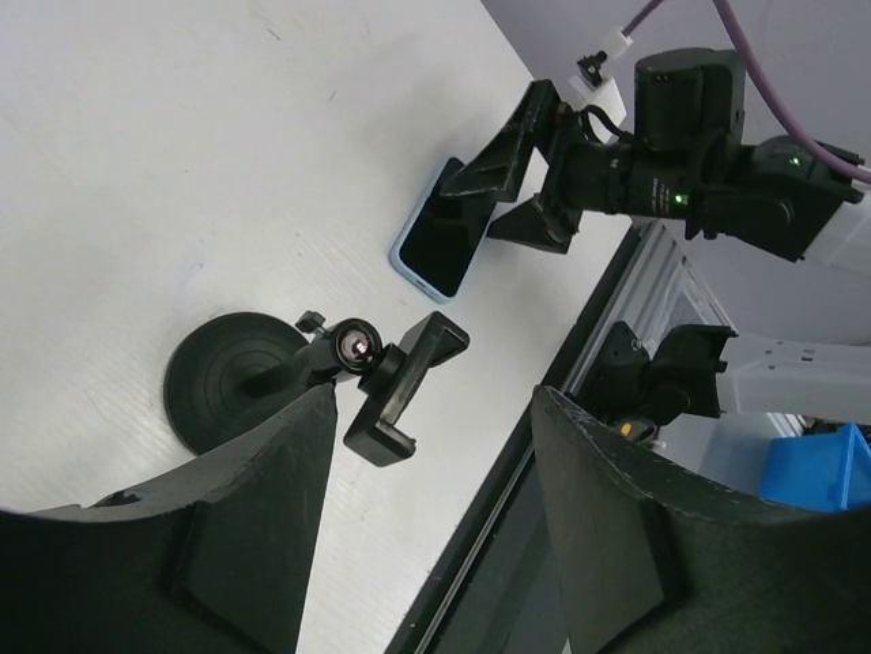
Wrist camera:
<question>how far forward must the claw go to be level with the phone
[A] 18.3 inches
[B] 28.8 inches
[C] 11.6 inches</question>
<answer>[C]</answer>
